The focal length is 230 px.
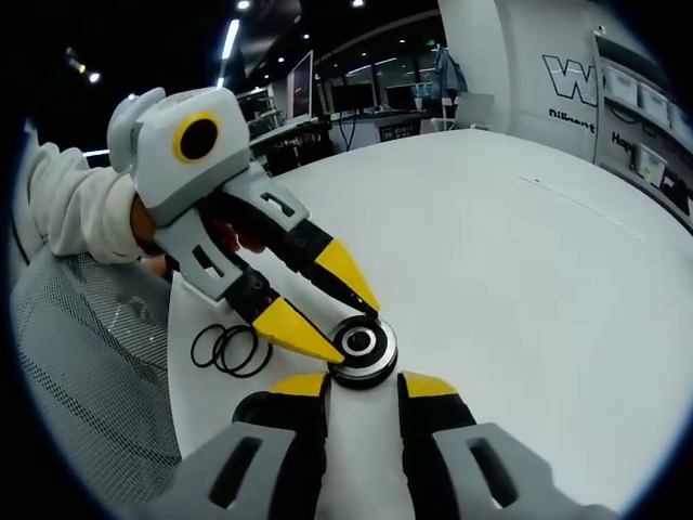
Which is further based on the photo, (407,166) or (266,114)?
(266,114)

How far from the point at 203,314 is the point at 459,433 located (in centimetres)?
23.0

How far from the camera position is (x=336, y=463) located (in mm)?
86

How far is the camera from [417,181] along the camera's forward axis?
344 mm

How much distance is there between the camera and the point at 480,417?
91mm

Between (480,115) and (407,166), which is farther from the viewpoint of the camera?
(480,115)

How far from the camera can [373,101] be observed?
225.7cm

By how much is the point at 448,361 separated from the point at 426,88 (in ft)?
9.038

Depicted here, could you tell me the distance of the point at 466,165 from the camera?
15.31 inches

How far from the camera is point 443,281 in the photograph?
17.3cm

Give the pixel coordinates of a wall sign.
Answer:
(571, 73)

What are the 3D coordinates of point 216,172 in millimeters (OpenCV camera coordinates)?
(-82, -55, 108)

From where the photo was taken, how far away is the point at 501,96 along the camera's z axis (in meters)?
1.346

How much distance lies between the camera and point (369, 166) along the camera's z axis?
0.450 m

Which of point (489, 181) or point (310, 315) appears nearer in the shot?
point (310, 315)

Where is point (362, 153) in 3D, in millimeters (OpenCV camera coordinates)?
(17, -303, 561)

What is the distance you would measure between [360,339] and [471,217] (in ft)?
0.653

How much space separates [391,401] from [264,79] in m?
5.347
